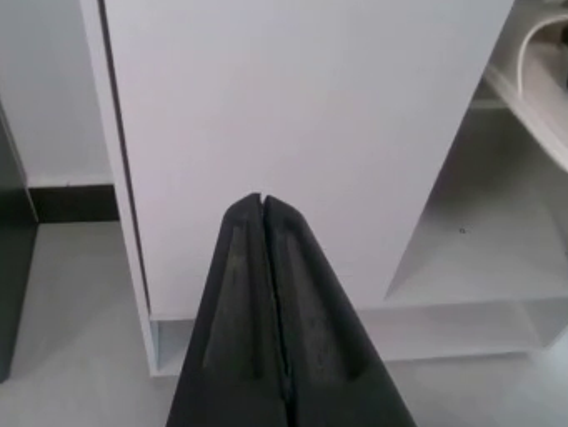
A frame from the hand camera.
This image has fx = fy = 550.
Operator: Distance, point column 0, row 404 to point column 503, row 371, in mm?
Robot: 561mm.
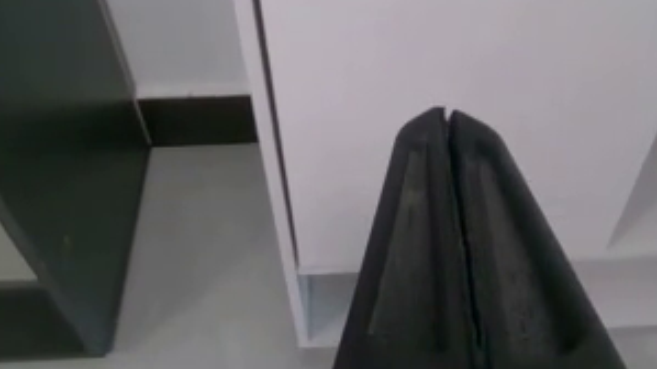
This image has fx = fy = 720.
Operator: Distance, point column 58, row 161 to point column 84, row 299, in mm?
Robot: 111mm.
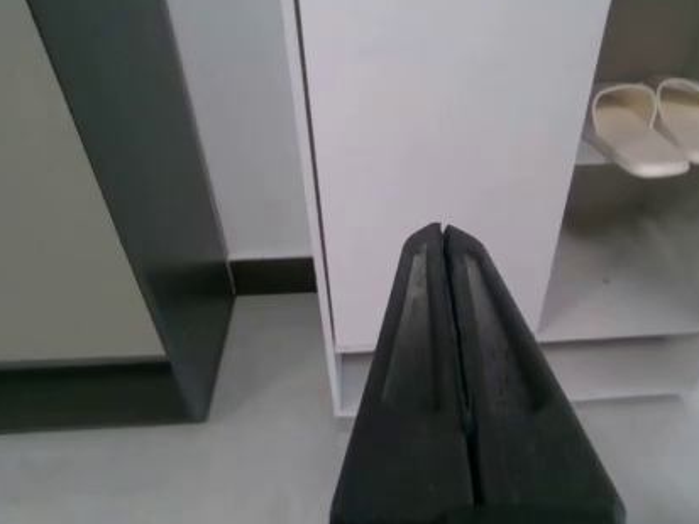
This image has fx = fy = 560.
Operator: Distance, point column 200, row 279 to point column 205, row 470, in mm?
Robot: 226mm.
